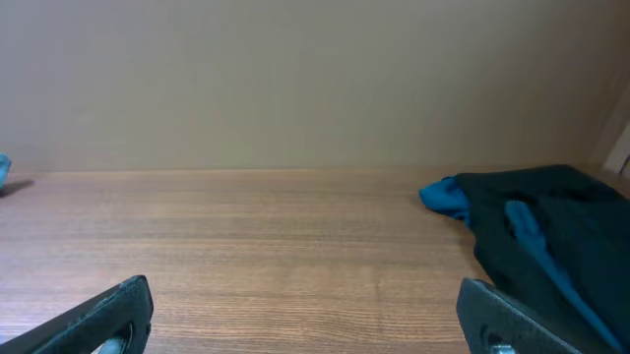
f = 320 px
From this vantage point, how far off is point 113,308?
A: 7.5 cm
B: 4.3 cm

A

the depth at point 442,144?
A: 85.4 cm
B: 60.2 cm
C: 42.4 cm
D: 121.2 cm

B

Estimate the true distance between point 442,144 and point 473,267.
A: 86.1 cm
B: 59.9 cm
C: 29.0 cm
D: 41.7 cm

C

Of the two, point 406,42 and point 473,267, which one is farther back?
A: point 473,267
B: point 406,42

B

